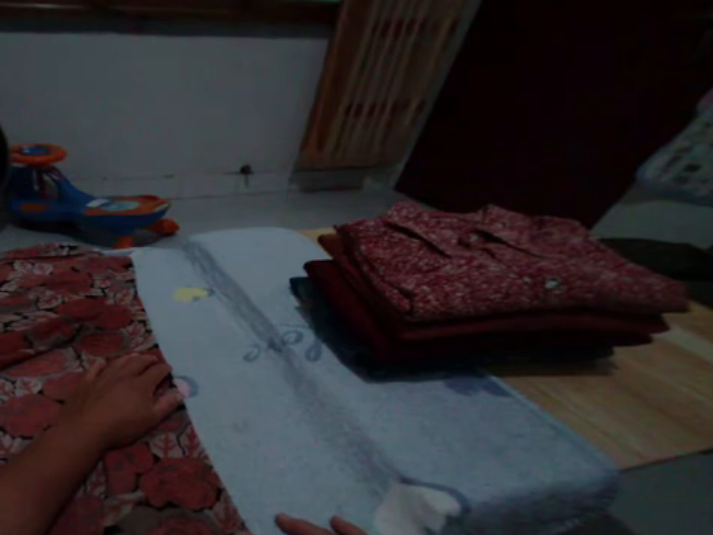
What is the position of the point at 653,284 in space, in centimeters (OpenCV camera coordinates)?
(25.7, 3.0, 57.6)

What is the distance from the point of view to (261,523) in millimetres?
330

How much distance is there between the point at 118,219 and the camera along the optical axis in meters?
1.733

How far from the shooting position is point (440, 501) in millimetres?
384

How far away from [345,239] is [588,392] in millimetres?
331

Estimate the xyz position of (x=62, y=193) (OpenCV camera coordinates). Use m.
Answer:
(-1.117, -0.427, 1.691)

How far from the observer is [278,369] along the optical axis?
520mm

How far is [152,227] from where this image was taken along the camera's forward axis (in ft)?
5.927

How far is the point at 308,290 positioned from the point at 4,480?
455 millimetres

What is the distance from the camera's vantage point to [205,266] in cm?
71.7

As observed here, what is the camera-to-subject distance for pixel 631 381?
63.8 centimetres

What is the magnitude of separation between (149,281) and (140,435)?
38.1 cm

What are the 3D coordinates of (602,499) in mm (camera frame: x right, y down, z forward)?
(206, 270, 472)

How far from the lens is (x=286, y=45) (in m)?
2.253

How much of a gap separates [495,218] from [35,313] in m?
0.576

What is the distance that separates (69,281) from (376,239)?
404 mm

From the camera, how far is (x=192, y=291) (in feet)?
2.151
